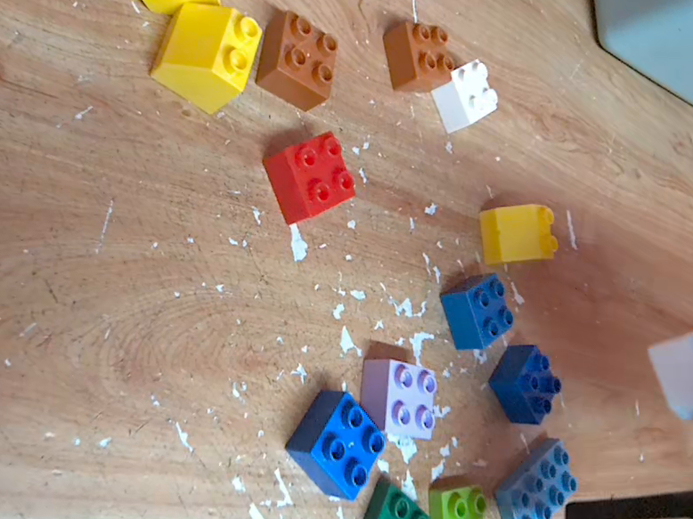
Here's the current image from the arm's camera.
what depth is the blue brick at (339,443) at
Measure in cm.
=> Approximately 25.9 cm.
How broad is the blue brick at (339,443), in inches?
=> I'd put it at 1.5 in.
